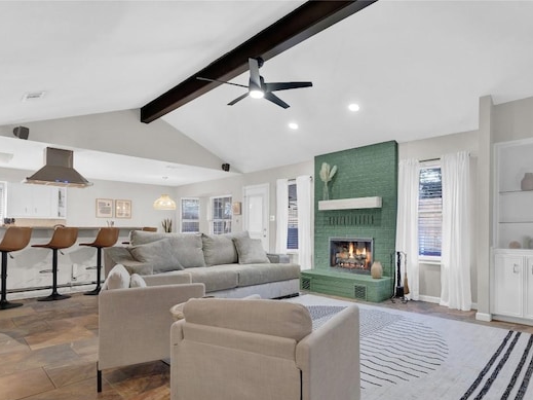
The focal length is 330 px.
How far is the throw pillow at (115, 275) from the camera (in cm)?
231.6
